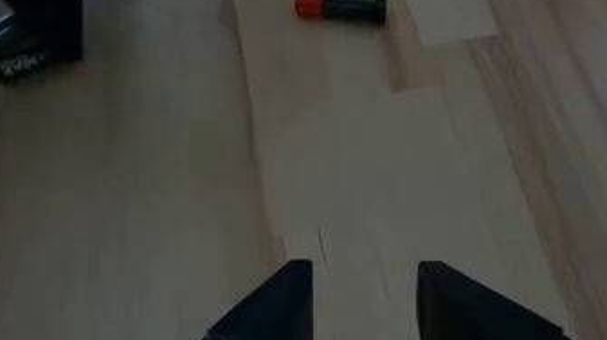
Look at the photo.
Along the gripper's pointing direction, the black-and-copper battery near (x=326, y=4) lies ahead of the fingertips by 227 millimetres.
